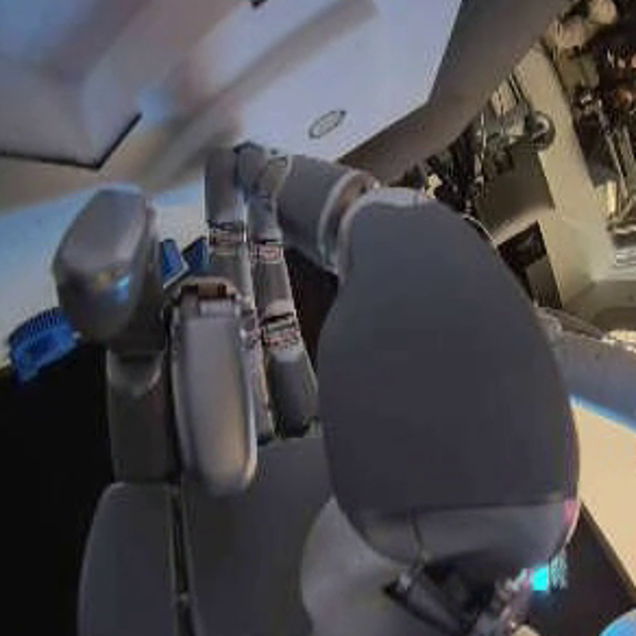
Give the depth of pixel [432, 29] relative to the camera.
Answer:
approximately 0.105 metres
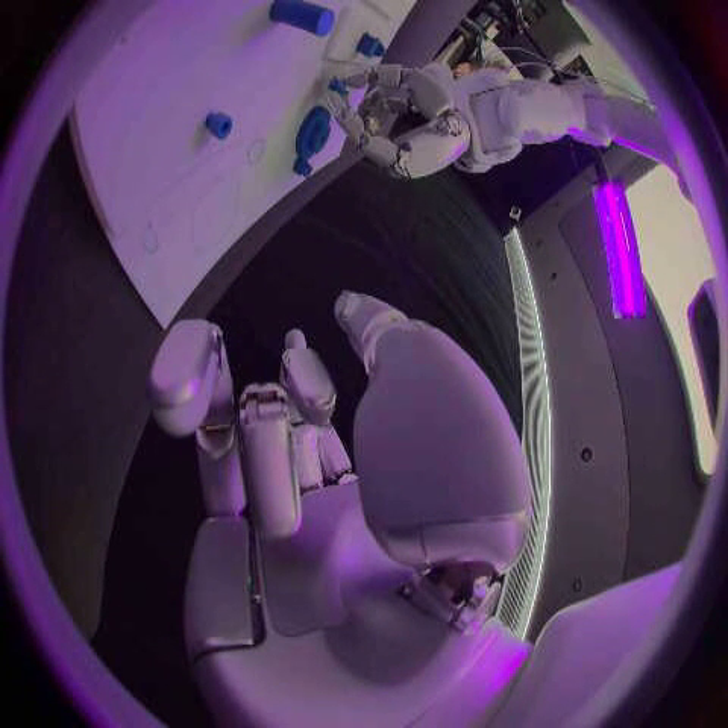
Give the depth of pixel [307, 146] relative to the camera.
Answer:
approximately 0.197 metres
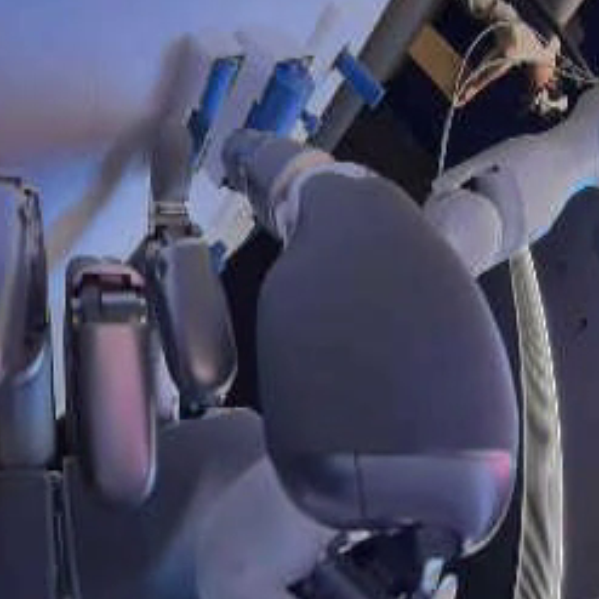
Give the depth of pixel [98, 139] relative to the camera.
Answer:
approximately 0.085 metres
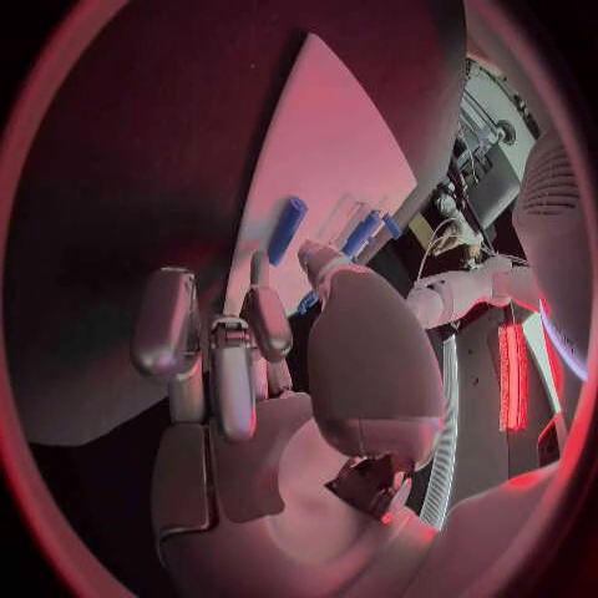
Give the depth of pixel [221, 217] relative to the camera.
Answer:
approximately 0.091 metres
